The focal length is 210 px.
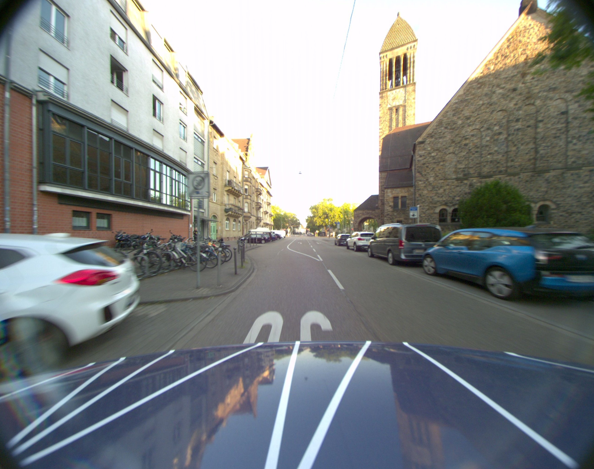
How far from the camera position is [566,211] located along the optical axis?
656 inches

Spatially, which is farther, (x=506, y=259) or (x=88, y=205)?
(x=88, y=205)

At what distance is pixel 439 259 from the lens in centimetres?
640

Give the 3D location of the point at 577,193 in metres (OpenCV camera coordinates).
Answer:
(22.09, -3.22, 16.41)

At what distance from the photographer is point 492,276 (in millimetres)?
4707

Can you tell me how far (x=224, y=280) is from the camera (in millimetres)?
6892

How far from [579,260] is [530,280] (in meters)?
0.82

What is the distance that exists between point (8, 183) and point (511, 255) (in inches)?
669

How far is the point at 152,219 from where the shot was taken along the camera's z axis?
1677cm

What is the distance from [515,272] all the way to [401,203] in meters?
21.8

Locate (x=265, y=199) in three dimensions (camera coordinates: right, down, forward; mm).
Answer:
(-9987, -11057, 66719)

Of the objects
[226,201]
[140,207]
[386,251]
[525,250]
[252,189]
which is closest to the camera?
[525,250]

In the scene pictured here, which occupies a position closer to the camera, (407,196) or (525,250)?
(525,250)

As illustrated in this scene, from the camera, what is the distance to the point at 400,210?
24.1m

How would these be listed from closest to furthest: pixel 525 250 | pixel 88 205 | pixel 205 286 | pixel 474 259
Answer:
pixel 525 250 → pixel 474 259 → pixel 205 286 → pixel 88 205

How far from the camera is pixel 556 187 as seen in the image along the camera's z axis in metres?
16.9

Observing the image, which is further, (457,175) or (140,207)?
(457,175)

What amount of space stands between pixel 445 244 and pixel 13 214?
1651 centimetres

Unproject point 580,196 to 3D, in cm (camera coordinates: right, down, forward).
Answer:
(2226, -298, 1635)

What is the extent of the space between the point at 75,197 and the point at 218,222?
63.3ft

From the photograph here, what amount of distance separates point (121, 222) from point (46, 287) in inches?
579

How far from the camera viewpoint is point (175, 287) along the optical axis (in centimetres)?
591

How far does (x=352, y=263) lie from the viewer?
36.0 feet
